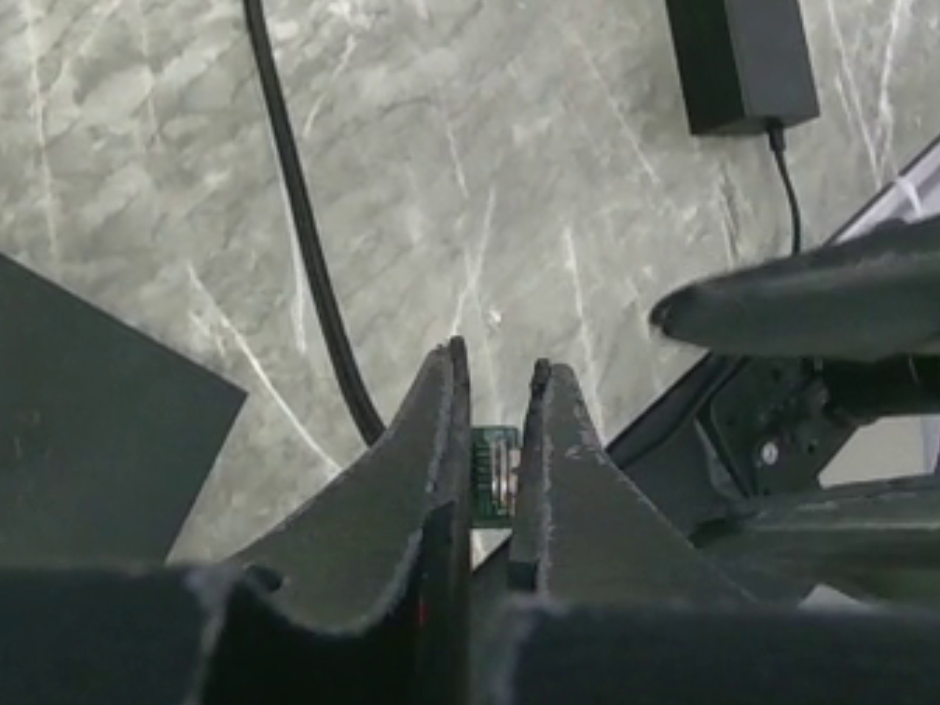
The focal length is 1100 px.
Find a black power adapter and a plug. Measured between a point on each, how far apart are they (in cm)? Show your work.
Black power adapter: at (737, 15), depth ~ 49.9 cm
Plug: at (485, 471), depth ~ 10.3 cm
Difference across the image ~ 15.6 cm
Depth difference = 49.9 - 10.3 = 39.6 cm
Distance = sqrt(difference across the image**2 + depth difference**2) = sqrt(15.6**2 + 39.6**2) = 42.6 cm
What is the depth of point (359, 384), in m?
0.387
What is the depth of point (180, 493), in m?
0.319
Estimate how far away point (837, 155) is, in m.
0.596
